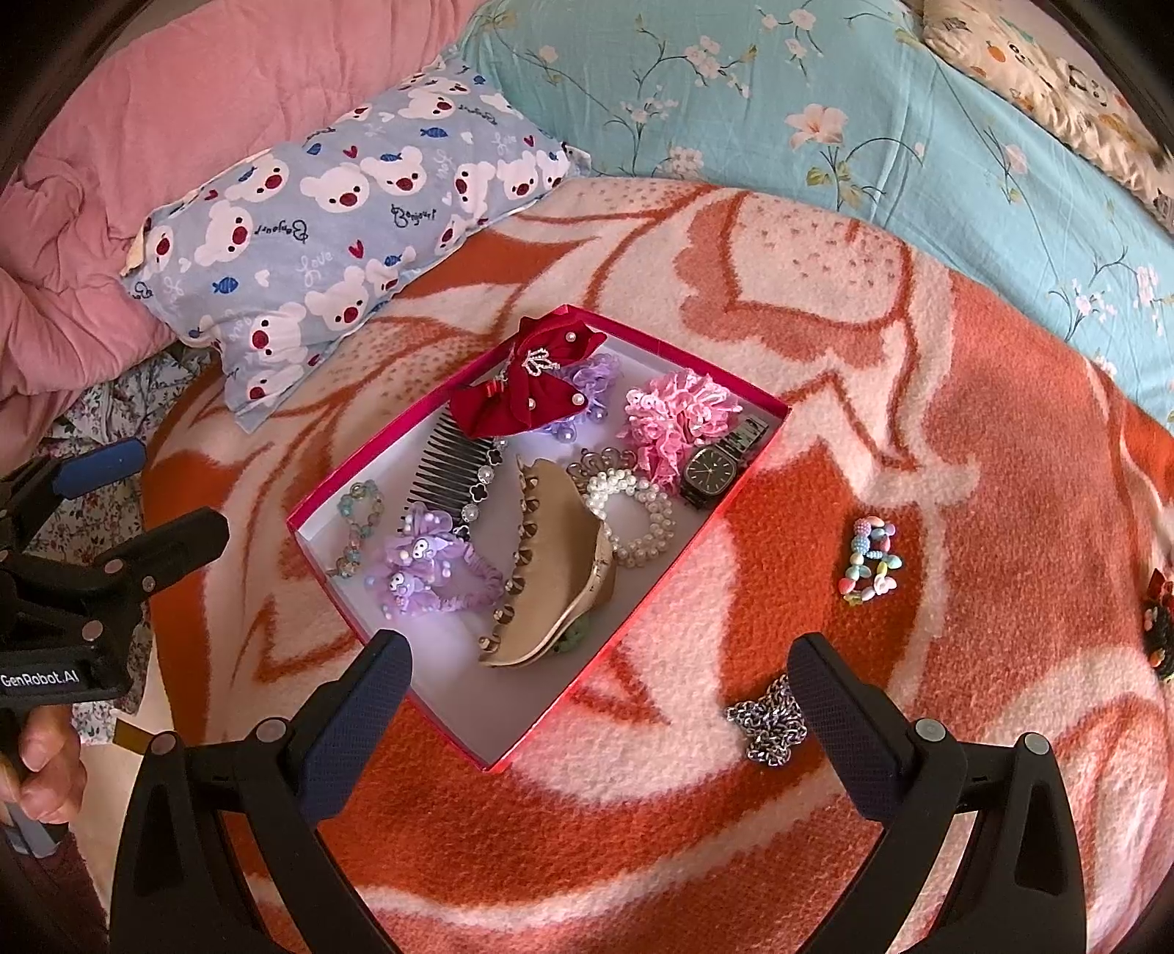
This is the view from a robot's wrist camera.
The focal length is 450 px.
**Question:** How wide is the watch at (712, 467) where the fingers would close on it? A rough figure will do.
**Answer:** About 0.03 m, judging by the image.

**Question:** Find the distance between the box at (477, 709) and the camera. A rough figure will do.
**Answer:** Looks like 0.21 m.

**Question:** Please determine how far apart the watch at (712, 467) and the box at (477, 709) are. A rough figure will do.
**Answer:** Around 0.19 m.

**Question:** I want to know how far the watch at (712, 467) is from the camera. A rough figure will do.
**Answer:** Roughly 0.26 m from the viewpoint.

